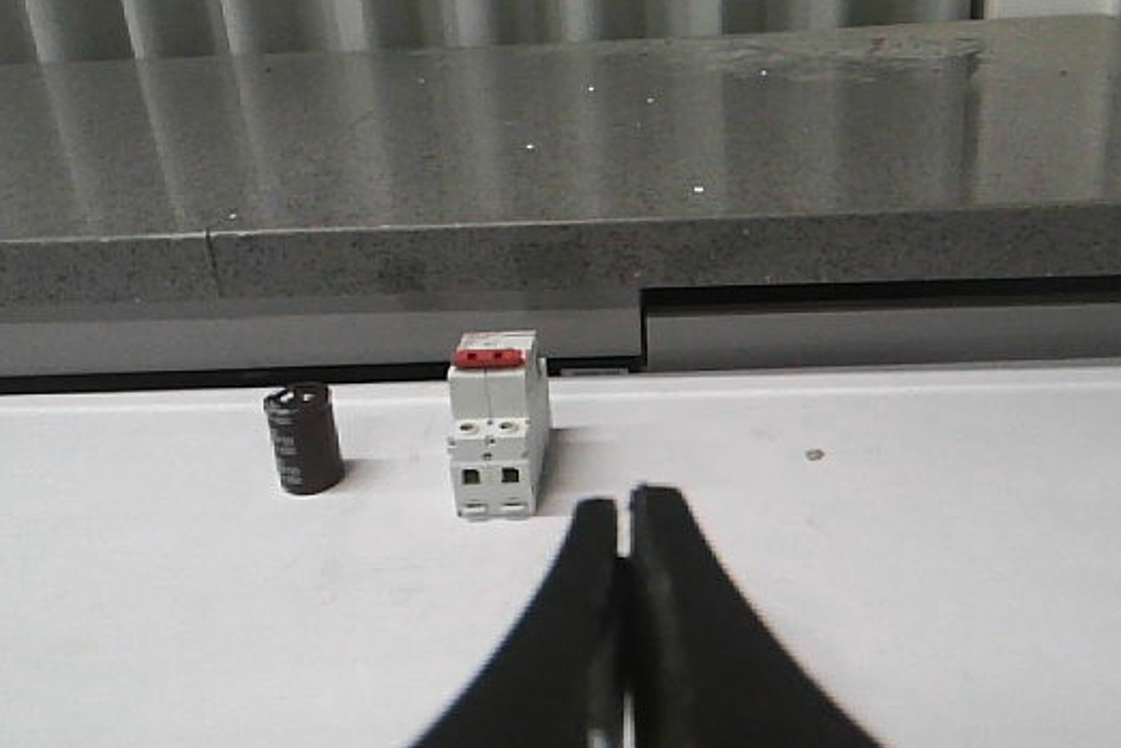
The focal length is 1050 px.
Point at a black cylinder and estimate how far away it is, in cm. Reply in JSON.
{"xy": [299, 412], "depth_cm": 48.3}
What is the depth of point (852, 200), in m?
0.553
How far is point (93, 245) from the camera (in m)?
0.559
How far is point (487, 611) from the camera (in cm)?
41.4
